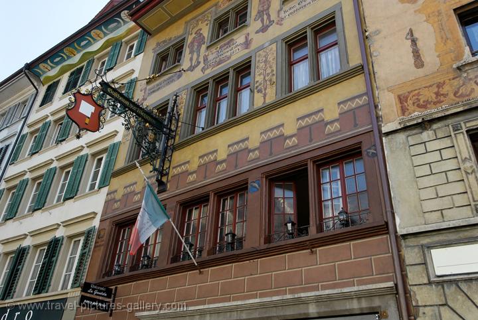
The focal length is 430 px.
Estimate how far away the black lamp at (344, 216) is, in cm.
775.0
